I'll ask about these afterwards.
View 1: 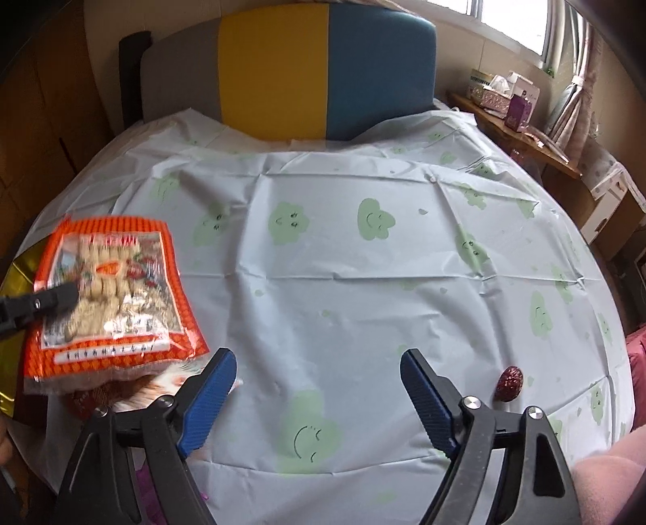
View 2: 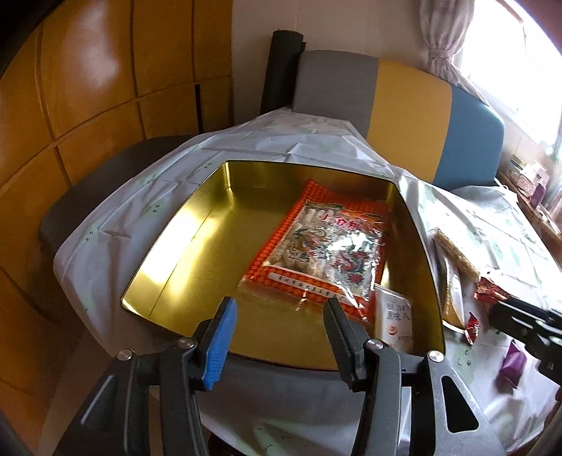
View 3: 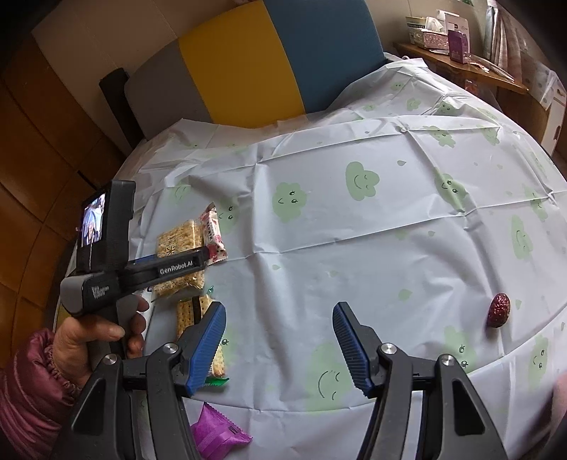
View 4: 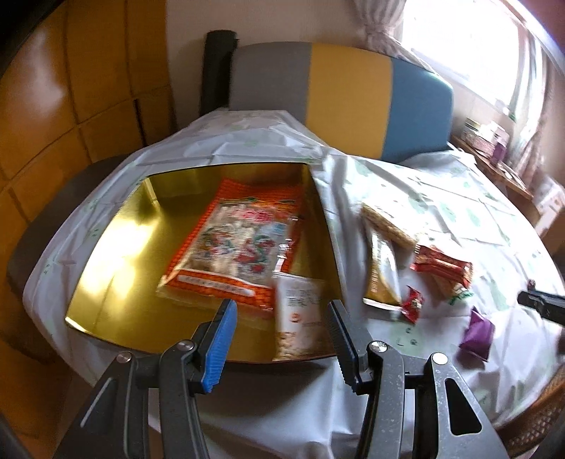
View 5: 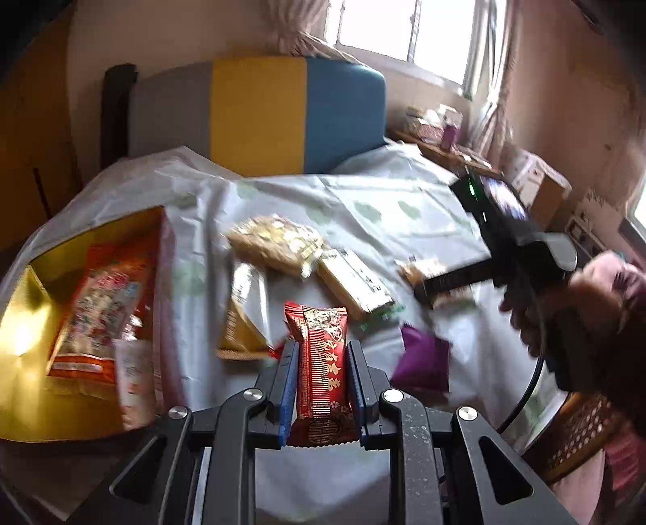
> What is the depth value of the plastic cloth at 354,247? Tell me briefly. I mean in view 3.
Depth: 214 millimetres.
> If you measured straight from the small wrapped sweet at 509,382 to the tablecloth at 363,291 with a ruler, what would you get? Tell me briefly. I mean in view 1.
roughly 160 millimetres
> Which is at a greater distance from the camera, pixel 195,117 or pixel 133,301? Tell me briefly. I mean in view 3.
Pixel 195,117 is farther.
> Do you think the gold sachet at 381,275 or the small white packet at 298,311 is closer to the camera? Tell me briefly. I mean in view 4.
The closer one is the small white packet.
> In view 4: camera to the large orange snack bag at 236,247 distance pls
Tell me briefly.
Approximately 237 millimetres.
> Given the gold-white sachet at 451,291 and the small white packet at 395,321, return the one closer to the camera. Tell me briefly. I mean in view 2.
The small white packet is nearer.
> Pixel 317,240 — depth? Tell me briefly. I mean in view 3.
It's 233 millimetres away.
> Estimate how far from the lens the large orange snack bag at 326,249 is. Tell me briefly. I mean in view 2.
Approximately 233 millimetres.
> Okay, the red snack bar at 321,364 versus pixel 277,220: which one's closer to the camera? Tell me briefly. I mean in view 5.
The red snack bar at 321,364 is nearer.
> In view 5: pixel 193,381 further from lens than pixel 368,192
nope
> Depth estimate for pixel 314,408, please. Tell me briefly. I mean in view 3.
That's 147 millimetres.
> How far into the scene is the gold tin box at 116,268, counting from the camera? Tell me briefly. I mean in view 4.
It's about 234 millimetres away.
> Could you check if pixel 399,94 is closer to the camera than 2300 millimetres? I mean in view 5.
yep
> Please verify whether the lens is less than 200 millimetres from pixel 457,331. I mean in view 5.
nope
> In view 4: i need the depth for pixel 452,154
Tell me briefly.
The camera is 711 millimetres from pixel 452,154.
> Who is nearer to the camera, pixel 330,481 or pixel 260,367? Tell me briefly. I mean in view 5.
Pixel 330,481, I think.
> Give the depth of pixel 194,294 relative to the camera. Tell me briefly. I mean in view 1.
It's about 214 millimetres away.
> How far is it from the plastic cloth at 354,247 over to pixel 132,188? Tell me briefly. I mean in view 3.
Roughly 222 millimetres in a straight line.
